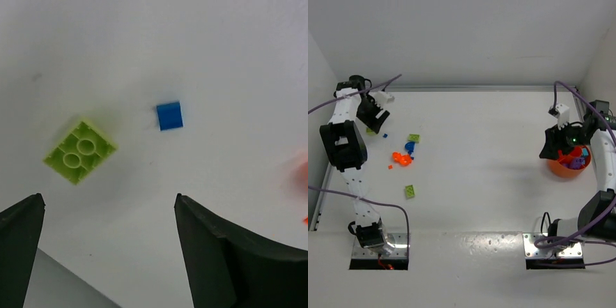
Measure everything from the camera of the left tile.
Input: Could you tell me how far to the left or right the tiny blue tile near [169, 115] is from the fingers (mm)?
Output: 40 mm to the right, roughly.
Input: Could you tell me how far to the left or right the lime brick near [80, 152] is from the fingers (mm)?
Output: 21 mm to the left, roughly.
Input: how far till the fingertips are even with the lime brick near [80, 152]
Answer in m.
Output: Roughly 0.048 m.
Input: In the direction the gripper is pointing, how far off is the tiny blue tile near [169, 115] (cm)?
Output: Around 6.3 cm forward.
